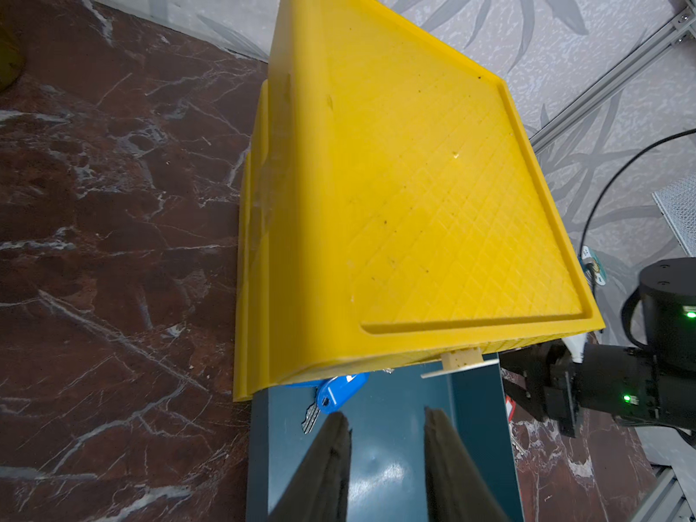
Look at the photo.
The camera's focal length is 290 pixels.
<question>To aim at the yellow plastic drawer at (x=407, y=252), where should the TCP go, across and up or down?</question>
<answer>0.9 centimetres right and 3.5 centimetres up should do it.</answer>
<question>How far ahead of your fingertips is the yellow plastic drawer, counting only the way the gripper faces?</question>
<answer>I'd say 4.8 centimetres.</answer>
